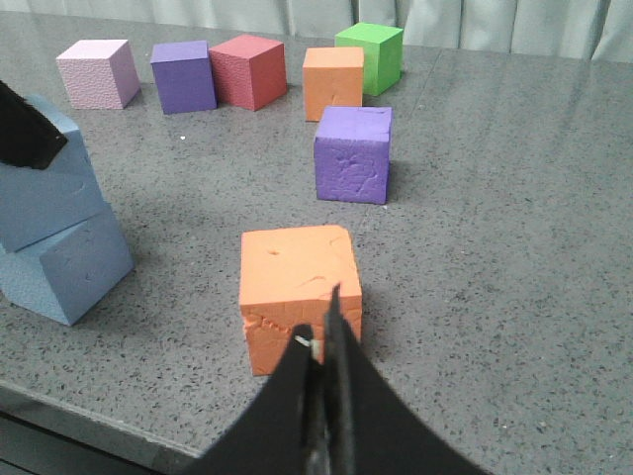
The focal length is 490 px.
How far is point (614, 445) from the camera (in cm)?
24.4
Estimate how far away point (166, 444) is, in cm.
25.4
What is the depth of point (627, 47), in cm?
63.0
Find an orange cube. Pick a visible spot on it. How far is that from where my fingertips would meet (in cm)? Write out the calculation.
Where the fingertips would meet: at (326, 359), depth ≈ 11.7 cm
Orange cube: at (293, 266), depth ≈ 26.6 cm
Ahead = object depth - fingertip depth = 26.6 - 11.7 = 14.9 cm
Right of the fingertips ≈ -1.4 cm
Down from the fingertips ≈ -1.0 cm
Distance = sqrt(ahead^2 + right^2 + down^2) = sqrt(14.9^2 + (-1.4)^2 + (-1.0)^2) = 15.0 cm
